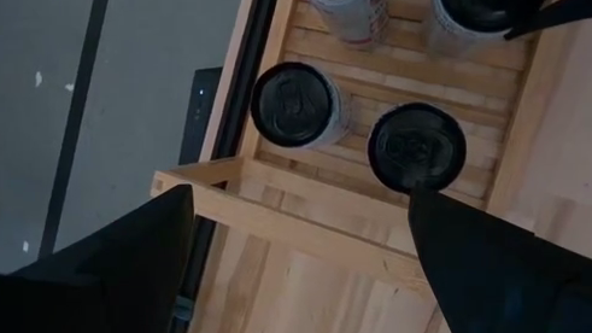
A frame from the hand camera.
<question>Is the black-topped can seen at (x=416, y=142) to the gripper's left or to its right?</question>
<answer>right</answer>
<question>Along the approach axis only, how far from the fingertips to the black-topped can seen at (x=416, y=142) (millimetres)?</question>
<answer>115 mm</answer>
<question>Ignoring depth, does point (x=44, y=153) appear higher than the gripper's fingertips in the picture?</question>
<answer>yes</answer>
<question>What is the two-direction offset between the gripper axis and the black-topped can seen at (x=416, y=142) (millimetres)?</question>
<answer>71 mm right, then 23 mm down</answer>
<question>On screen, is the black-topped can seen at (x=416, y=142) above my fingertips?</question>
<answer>yes</answer>
